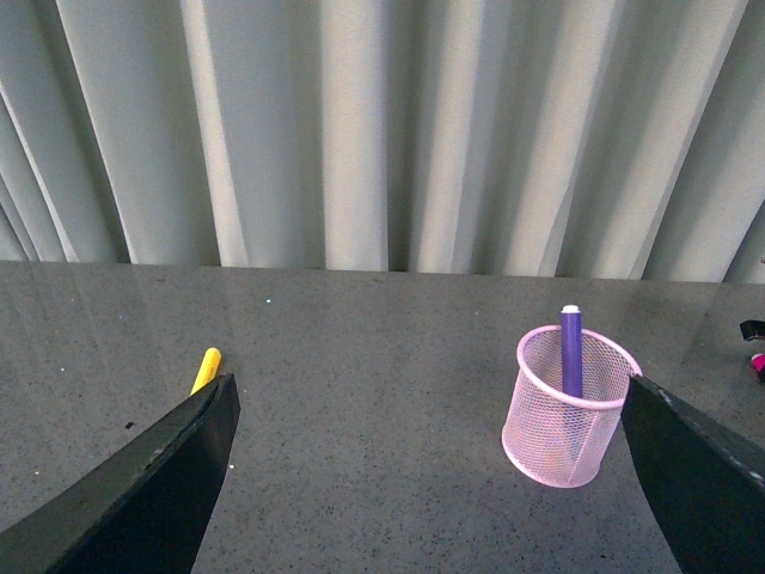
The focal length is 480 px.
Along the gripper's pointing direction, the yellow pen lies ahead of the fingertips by 28 centimeters.
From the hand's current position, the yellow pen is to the left.
